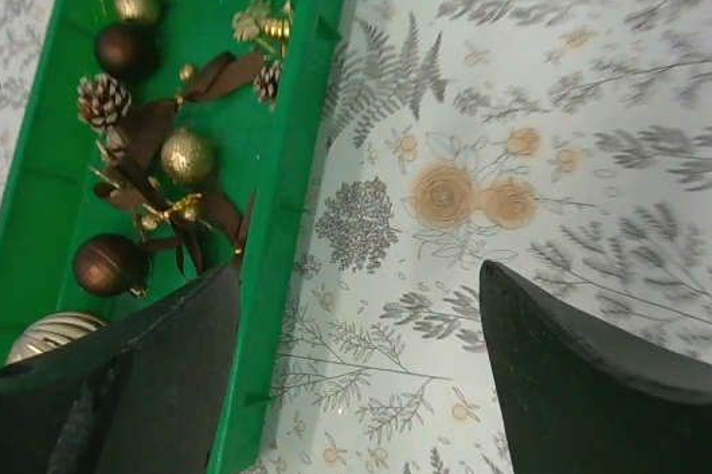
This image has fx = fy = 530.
If the photo were flipped upside down, which of the gold bauble near (186, 152) or the brown bauble near (125, 47) would end up nearer the bottom edge?

the brown bauble

Which image half, left or right, should the arm drop a lid in so it shares a side with the gold bauble near (186, 152)?

left

To extend this photo's scene beyond the gripper, continuing away from the pine cone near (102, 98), should I add canvas on the right or left edge?

right

Where would you grab the pine cone, its left or right side, to pull it in toward the middle of the image?

right

